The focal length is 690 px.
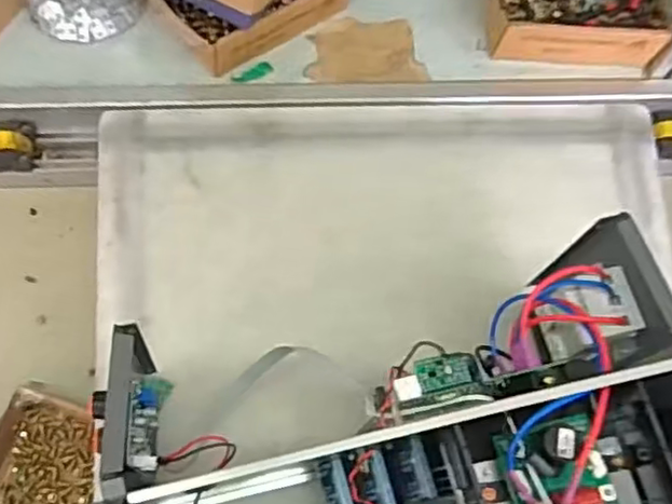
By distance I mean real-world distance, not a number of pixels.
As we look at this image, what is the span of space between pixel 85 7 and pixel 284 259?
0.350 metres

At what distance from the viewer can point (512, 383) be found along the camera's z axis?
52.1 centimetres

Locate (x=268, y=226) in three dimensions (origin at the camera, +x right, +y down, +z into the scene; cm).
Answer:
(-7.5, -2.4, 73.9)

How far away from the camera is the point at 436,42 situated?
835 mm

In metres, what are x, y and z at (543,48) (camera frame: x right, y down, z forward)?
(0.218, -0.214, 0.830)

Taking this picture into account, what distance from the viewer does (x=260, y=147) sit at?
2.512 ft

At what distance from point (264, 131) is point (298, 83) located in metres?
0.069

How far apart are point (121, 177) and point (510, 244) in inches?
16.31

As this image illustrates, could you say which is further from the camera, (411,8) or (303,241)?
(411,8)

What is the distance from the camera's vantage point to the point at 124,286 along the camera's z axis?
68.4cm

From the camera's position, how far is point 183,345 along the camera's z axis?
67.4 cm

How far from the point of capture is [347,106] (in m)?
0.805

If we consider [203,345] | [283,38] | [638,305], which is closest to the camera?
[638,305]

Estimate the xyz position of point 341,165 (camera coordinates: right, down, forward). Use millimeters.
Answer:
(1, -89, 780)

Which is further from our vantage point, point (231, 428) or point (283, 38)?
point (283, 38)

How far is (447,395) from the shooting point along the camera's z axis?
0.514 m

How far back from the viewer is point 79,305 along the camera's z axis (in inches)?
29.56

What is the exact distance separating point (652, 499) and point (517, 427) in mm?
119

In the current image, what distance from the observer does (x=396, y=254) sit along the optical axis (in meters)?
0.758

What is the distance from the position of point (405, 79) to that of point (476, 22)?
10.5 centimetres

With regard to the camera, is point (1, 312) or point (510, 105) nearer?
point (1, 312)

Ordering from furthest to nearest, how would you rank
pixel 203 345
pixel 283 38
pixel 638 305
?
pixel 283 38 → pixel 203 345 → pixel 638 305
